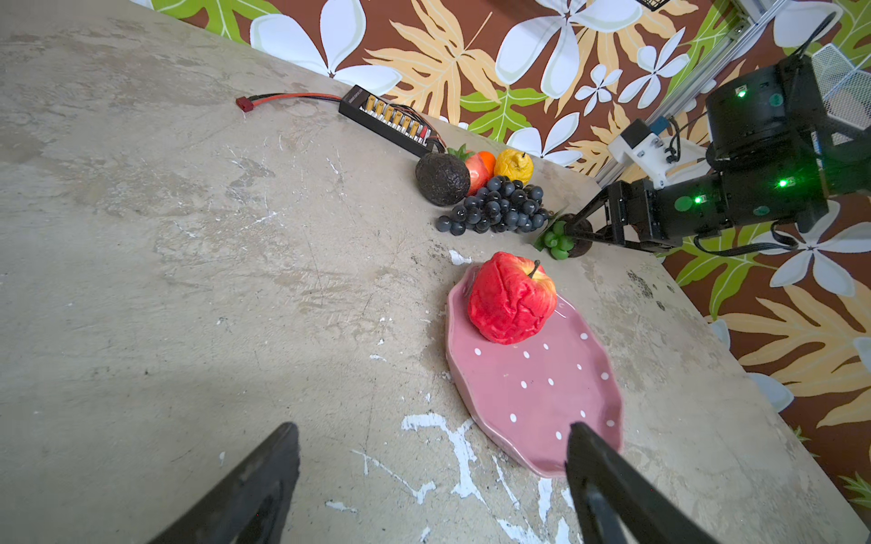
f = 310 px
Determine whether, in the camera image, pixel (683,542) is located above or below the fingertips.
Below.

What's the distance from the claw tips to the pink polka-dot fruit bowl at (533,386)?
About 20.8 cm.

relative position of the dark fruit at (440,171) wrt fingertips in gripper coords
Right: 0.8 cm; up: 2.3 cm; forward: 30.2 cm.

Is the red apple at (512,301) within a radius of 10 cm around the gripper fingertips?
No.

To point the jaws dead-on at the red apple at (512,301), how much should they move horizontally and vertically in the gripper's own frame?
Right: 6.3 cm; down: 4.3 cm.

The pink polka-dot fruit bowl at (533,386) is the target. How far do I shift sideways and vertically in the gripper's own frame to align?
Right: 9.1 cm; down: 12.5 cm.

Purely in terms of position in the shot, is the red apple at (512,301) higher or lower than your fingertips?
Higher.

